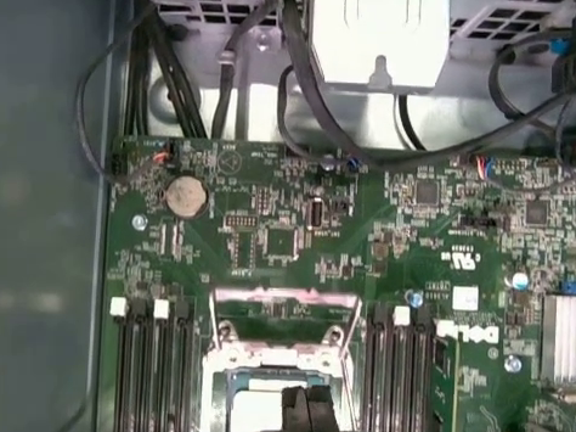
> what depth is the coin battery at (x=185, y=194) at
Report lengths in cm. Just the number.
24.1
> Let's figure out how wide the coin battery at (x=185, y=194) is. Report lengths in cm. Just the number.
2.2
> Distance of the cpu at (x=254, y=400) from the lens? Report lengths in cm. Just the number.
23.6
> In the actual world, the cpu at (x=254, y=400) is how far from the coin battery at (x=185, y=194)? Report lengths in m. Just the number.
0.107
